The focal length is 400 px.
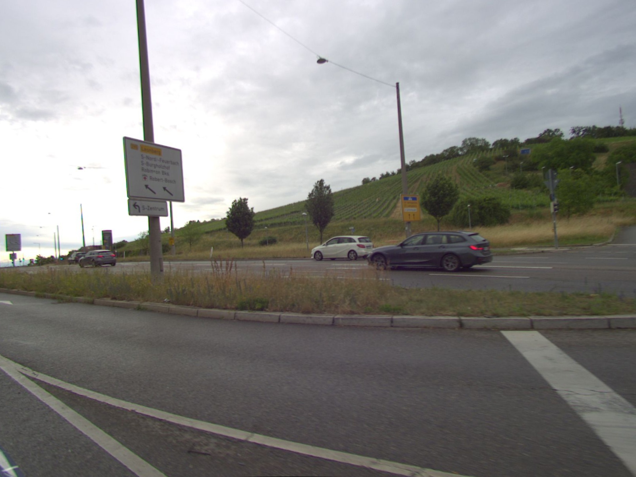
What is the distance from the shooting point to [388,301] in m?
7.95

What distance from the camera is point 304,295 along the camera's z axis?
328 inches

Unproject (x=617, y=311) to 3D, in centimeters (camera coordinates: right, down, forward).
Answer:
(452, 107, 632)

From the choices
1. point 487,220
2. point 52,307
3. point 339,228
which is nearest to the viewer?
point 52,307

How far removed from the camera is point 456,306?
293 inches

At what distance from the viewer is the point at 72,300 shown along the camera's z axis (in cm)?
1149

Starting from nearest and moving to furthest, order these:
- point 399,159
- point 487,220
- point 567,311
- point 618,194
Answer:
point 567,311 → point 399,159 → point 487,220 → point 618,194

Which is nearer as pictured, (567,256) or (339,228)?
(567,256)

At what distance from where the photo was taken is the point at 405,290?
9446mm

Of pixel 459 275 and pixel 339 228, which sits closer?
pixel 459 275

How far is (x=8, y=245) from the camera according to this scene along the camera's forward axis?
6336 cm

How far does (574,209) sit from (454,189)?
56.1ft

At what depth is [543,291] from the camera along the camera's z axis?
961 centimetres

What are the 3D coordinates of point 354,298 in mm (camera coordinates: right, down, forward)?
(700, 1155, 7895)

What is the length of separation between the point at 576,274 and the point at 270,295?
32.1ft

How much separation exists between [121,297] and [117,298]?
1.53 ft

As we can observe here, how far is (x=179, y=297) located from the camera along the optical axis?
893 cm

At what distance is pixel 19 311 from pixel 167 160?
19.7 feet

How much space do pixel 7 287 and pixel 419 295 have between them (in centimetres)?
1610

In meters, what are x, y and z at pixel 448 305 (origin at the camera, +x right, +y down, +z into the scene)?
(2.34, 1.17, 7.35)

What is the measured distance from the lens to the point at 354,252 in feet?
80.1

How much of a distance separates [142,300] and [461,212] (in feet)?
178

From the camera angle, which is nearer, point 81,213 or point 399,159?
point 399,159
